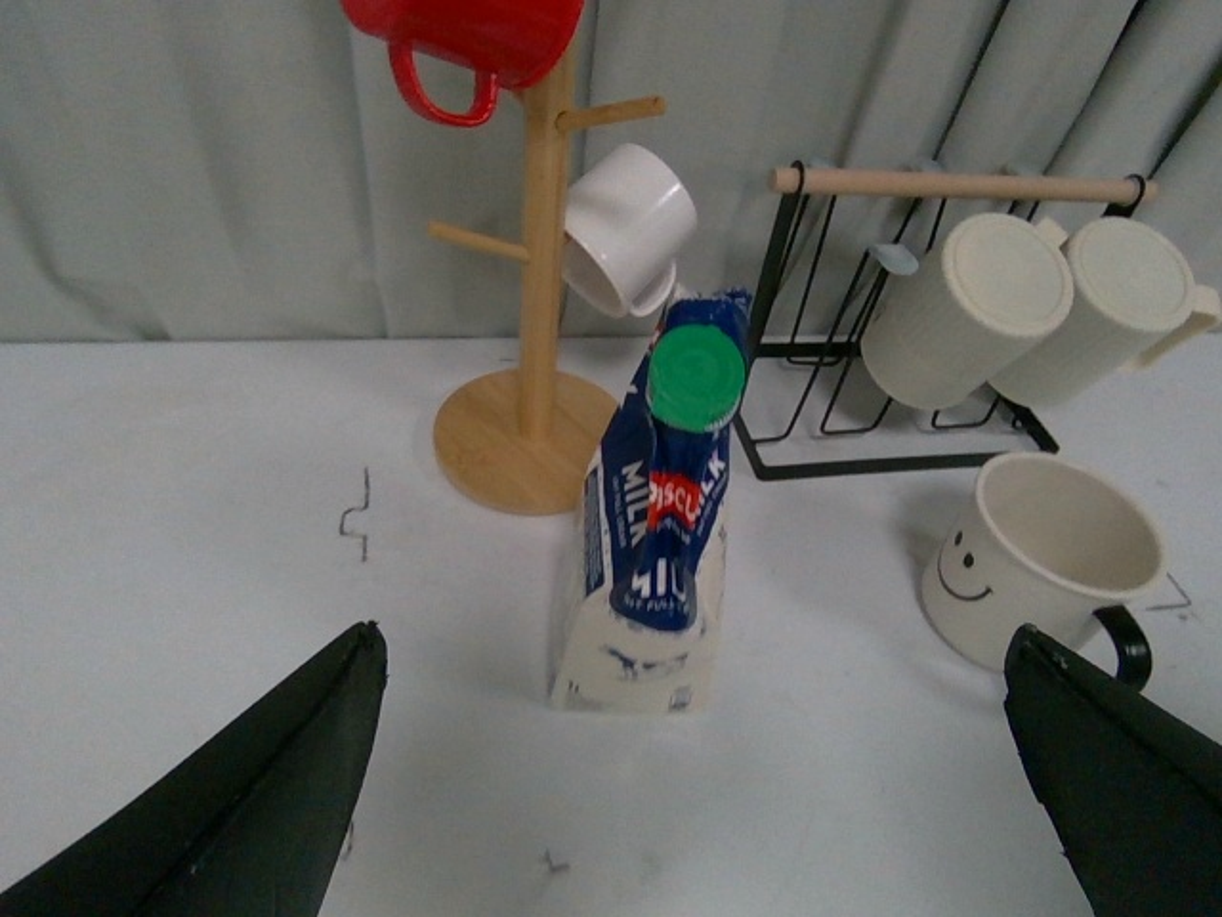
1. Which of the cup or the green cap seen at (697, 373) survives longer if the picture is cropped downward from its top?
the green cap
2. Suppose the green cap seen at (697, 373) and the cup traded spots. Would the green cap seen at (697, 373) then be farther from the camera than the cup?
yes
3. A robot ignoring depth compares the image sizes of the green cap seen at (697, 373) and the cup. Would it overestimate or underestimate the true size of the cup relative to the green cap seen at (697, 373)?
underestimate
